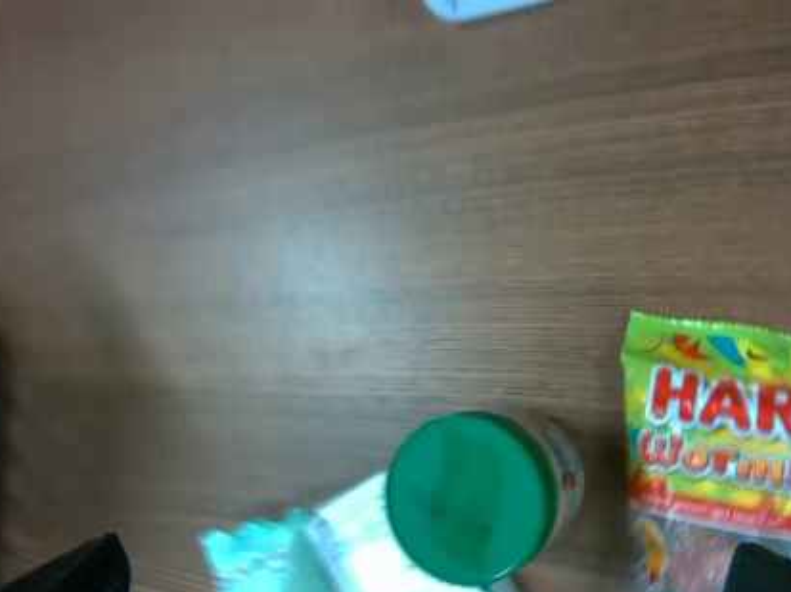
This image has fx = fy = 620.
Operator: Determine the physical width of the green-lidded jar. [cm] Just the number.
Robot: 6.8
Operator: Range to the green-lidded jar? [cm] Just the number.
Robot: 23.6
